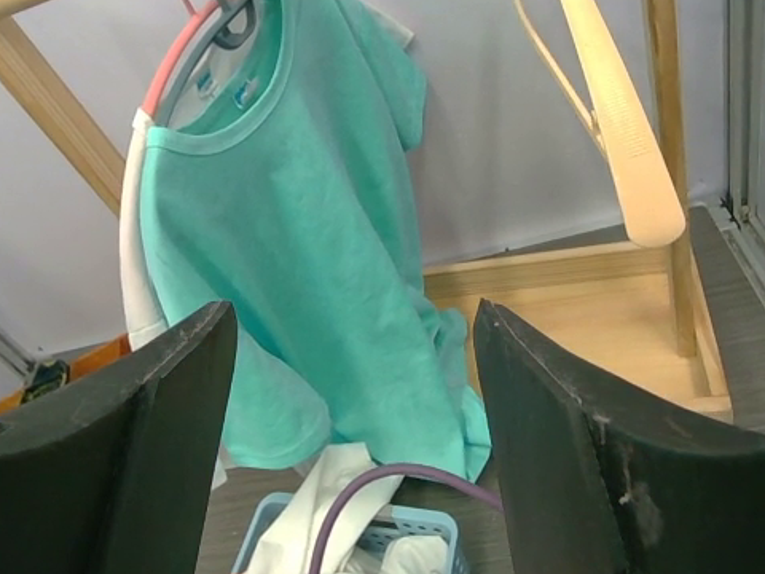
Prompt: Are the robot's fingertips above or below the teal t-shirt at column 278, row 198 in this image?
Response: below

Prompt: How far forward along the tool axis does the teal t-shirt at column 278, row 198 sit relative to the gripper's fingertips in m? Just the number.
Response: 0.270

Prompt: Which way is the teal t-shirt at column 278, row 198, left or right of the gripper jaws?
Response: left

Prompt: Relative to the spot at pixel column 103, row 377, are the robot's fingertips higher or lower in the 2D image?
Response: higher

